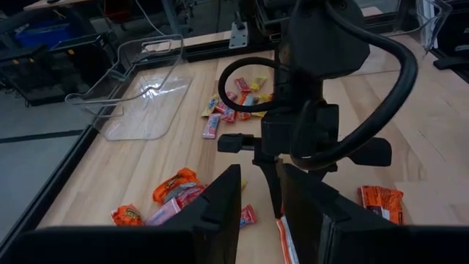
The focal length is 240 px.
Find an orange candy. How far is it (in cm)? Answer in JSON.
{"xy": [186, 176], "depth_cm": 35.0}
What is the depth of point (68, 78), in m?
2.330
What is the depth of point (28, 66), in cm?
223.0
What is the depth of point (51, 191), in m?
0.397
